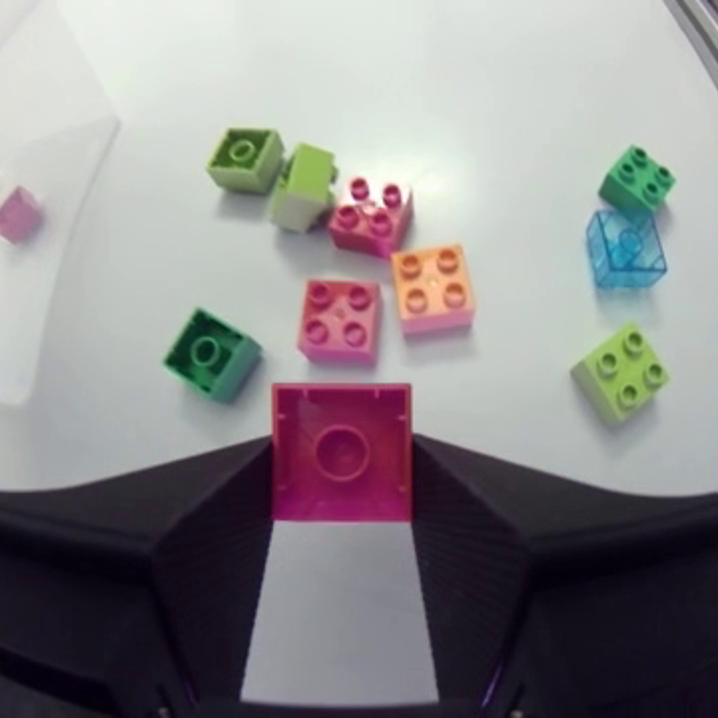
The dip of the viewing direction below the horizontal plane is 73°.
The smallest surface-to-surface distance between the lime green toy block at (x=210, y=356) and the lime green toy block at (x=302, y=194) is 2.2 inches.
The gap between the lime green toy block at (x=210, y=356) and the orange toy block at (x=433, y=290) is 2.4 inches.
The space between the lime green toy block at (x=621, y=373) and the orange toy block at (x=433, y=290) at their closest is 1.9 inches.
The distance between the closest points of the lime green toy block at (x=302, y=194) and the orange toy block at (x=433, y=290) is 1.5 inches.
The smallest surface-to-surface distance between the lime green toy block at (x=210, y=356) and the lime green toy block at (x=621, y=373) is 5.3 inches.
